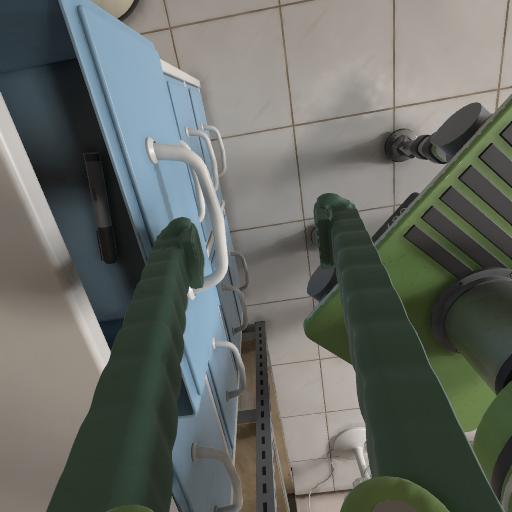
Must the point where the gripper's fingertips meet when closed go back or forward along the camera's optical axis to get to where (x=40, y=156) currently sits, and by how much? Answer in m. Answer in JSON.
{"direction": "forward", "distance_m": 0.155}

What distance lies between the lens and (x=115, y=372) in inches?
3.94

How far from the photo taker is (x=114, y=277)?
45.2 centimetres

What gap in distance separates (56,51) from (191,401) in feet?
1.132

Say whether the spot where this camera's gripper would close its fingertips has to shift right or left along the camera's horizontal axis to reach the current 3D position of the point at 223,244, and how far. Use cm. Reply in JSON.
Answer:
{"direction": "left", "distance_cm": 3.0}

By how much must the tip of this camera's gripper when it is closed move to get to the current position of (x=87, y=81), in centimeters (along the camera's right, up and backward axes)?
(-9.9, 8.7, 4.0)

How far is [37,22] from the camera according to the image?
232 mm

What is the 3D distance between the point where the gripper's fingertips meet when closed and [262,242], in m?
0.920

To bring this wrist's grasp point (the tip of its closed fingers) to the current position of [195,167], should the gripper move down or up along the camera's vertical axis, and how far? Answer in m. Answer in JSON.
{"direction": "up", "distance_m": 0.057}

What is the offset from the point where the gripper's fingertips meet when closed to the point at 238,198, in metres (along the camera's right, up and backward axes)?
(-0.058, 0.174, -0.857)

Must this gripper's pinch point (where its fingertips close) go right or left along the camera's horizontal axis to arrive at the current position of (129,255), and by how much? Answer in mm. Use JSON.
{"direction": "left", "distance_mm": 168}

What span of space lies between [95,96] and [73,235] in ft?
0.909

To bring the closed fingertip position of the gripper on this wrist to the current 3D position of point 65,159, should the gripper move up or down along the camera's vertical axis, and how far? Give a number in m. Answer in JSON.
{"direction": "up", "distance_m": 0.099}

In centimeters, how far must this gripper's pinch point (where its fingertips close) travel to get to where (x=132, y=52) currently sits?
17.6

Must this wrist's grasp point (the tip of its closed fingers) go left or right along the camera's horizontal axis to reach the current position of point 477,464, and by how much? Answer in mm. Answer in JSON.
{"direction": "right", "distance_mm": 39}

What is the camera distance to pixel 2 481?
11.83 inches

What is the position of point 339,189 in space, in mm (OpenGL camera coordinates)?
(271, 216, -1081)

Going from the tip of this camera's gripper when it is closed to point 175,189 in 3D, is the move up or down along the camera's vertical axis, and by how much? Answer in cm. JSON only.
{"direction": "up", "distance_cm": 5.0}

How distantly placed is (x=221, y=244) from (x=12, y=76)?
299 millimetres

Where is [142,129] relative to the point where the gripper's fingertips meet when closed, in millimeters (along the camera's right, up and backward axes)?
(-88, 83, -23)
